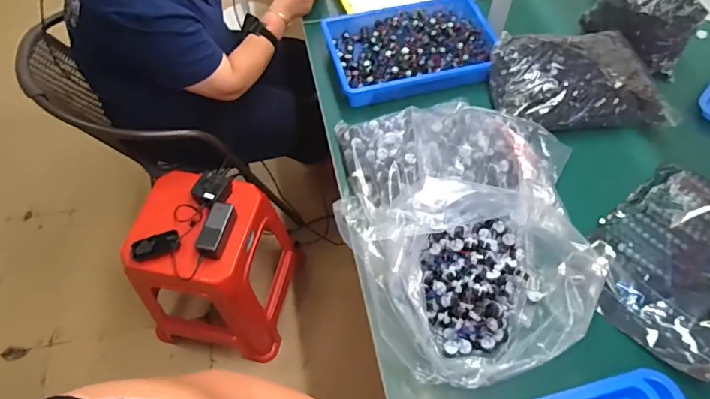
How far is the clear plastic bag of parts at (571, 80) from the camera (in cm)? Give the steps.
Edge pixels: (488, 88), (655, 85)
Actual size ≈ 33.9 cm
Apparent size = √((655 - 488)² + (88 - 85)²) = 167 px
Focal length ≈ 470 px
Distance from the camera = focal length × actual size / apparent size = 470 × 33.9 / 167 = 95.4 cm
